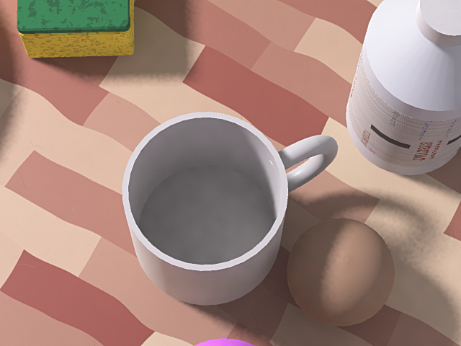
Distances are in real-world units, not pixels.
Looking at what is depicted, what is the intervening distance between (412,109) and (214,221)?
0.457ft

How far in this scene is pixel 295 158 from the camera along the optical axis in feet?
2.082

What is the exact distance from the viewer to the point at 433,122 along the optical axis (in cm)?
62.5

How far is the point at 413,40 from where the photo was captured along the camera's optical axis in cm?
59.5

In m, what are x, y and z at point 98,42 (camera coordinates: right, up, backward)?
(-0.074, 0.073, -0.708)

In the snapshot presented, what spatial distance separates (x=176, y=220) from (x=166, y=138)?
0.068 meters

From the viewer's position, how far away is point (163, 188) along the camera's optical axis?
2.297 ft

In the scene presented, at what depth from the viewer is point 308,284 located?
2.100 ft

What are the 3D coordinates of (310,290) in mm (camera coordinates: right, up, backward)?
(41, -60, -640)

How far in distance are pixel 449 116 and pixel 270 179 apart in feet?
0.331

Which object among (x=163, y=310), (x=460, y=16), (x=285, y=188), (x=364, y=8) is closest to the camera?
(x=460, y=16)

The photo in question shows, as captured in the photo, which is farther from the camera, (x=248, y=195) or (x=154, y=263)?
(x=248, y=195)

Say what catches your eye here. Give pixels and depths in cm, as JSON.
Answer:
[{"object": "mug", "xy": [213, 203], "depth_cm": 69.8}]

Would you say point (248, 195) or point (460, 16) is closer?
point (460, 16)

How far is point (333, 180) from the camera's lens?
706 millimetres

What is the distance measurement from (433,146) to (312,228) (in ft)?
0.253

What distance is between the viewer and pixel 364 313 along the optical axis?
2.115 feet

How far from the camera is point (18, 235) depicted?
0.695m
